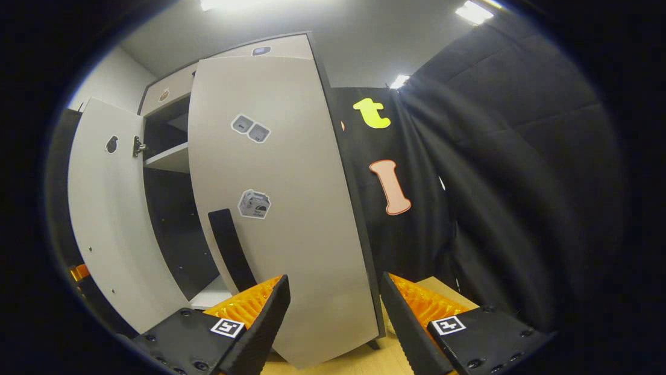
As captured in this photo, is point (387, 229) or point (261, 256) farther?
point (387, 229)

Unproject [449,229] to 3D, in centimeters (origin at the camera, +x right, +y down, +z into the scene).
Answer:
(65.3, 25.8, 91.2)

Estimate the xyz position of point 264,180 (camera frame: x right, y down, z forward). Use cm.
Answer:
(-10.4, -1.3, 28.1)

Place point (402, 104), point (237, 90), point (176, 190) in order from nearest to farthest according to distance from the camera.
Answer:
point (237, 90) → point (176, 190) → point (402, 104)

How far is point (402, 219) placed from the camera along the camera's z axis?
89.6 centimetres

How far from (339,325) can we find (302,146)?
414mm

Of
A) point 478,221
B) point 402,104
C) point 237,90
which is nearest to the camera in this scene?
point 237,90

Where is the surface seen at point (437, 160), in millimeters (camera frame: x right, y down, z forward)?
(579, -179, 944)

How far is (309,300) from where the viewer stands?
11.52 inches

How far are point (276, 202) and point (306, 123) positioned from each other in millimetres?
161

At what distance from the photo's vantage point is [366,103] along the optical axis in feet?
3.409

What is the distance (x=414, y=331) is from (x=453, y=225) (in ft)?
3.508

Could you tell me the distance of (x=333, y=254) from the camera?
31.6 centimetres

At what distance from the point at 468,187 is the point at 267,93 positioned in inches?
36.99

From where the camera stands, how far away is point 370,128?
0.994 m

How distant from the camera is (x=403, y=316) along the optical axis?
80 mm

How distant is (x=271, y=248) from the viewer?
0.910 feet

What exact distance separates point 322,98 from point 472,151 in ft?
2.526

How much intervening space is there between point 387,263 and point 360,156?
61.0cm

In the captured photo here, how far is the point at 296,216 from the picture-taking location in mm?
298

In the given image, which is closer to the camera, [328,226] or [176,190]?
[328,226]

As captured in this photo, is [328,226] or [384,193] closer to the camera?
[328,226]

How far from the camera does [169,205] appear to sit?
396mm
